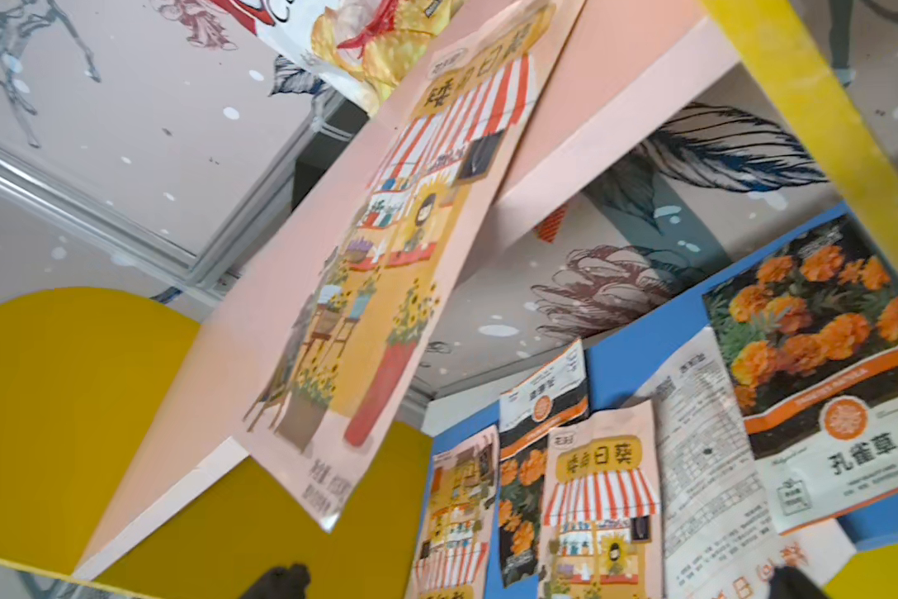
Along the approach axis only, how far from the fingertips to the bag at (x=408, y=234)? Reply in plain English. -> The approach depth from the fingertips to the bag at (x=408, y=234) is about 9.6 centimetres.
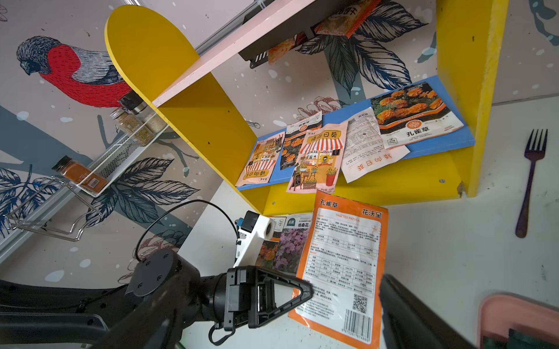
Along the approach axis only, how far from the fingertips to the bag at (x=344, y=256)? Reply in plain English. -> The approach depth from the fingertips to the bag at (x=344, y=256) is about 13.2 centimetres.
